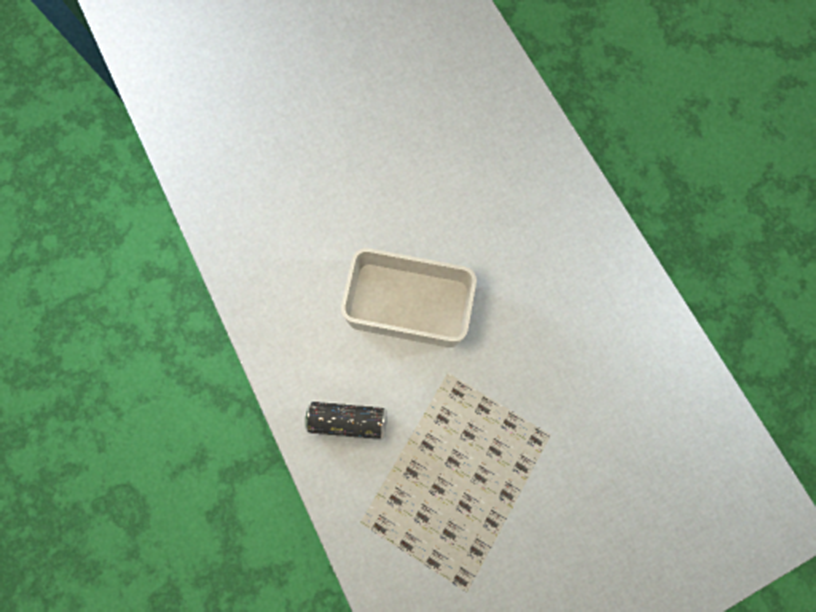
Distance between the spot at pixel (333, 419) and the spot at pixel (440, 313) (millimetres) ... 270
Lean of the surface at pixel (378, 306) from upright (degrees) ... 90
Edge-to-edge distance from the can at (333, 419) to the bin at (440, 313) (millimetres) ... 128
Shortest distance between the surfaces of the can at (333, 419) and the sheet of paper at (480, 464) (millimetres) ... 42
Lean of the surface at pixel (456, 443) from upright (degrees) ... 90
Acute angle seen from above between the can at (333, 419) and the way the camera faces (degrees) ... 86
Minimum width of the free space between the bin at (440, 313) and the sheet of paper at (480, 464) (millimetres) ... 45
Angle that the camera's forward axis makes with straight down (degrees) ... 12
